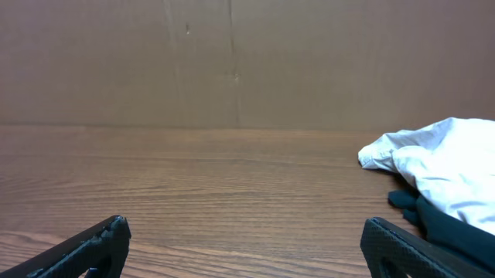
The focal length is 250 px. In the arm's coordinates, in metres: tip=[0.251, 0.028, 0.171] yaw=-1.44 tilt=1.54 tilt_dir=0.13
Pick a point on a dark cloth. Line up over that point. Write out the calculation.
Dark cloth: pixel (465, 240)
Where the gripper would land: below the picture
Error right in the picture ≈ 0.205 m
Error up in the picture ≈ 0.101 m
Picture right, in the arm's axes = (cos(yaw), sin(yaw)) = (cos(-1.44), sin(-1.44)) = (0.130, -0.991)
Picture up, in the arm's axes = (-sin(yaw), cos(yaw)) = (0.991, 0.130)
Move = error right · picture right + error up · picture up = 0.205 · (0.130, -0.991) + 0.101 · (0.991, 0.130) = (0.127, -0.190) m
New position = tip + move = (0.251, 0.028) + (0.127, -0.190) = (0.378, -0.162) m
Distance to move = √(0.127² + (-0.190)²) = 0.229 m
Lined up already (within 0.02 m)? 0.229 ≥ 0.02, so no
